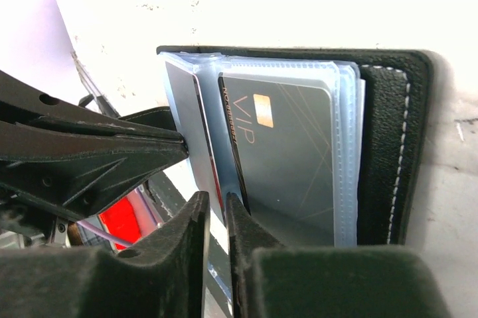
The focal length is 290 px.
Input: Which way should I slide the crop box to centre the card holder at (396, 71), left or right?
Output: right
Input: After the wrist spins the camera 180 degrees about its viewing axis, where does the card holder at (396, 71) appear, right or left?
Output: left
